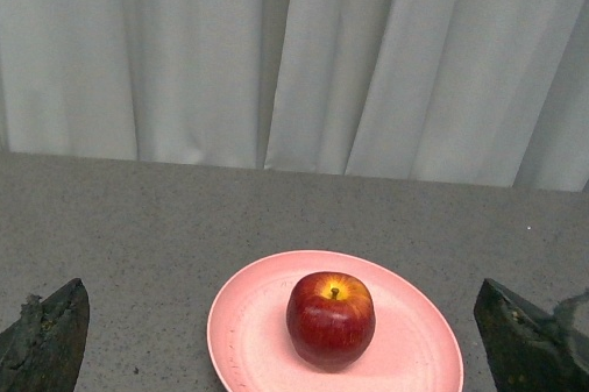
Aligning the fingers with the apple at (332,320), as seen in the wrist camera, takes a vertical move of 20.1 centimetres down.
Expressed in the hand's own frame, the displacement to the plate at (410,390) is 14.2 centimetres right, 26.8 centimetres down and 18.8 centimetres forward.
Relative to the jaws, the side-to-side position of the apple at (332,320) is 7.0 centimetres right.
